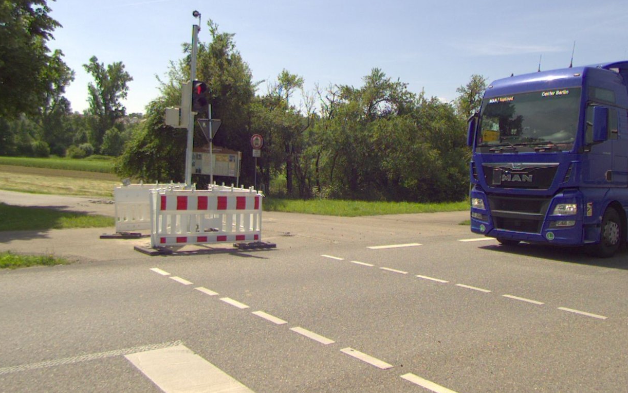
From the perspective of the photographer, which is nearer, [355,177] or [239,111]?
[239,111]

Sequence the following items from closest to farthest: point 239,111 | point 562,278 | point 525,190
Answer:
point 562,278
point 525,190
point 239,111

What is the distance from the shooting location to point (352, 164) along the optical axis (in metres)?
24.8

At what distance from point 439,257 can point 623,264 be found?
327 cm

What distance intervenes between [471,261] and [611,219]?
358 centimetres

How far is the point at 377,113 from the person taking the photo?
89.9ft

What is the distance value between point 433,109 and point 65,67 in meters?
20.7

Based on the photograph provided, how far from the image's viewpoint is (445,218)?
17375mm

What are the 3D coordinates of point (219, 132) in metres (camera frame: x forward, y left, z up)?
(22.07, 4.16, 2.71)

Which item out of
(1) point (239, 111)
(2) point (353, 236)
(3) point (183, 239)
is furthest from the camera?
(1) point (239, 111)

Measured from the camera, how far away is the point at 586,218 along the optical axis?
9838 millimetres

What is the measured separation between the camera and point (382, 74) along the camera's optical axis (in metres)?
27.3

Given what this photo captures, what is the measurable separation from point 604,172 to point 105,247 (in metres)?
9.68

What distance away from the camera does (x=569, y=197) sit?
10031 mm

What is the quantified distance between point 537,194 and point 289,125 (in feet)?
44.0

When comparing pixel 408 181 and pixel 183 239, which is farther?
pixel 408 181

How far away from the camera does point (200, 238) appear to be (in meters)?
9.63

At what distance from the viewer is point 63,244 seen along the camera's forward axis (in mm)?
9330

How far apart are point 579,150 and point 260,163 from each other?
1510 centimetres

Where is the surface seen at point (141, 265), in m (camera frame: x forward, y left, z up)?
(7.84, 2.69, -1.03)

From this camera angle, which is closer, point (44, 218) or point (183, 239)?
point (183, 239)

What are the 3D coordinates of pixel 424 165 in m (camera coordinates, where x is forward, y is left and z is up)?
(28.98, -6.31, 1.69)

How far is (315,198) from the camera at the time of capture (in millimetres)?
20752
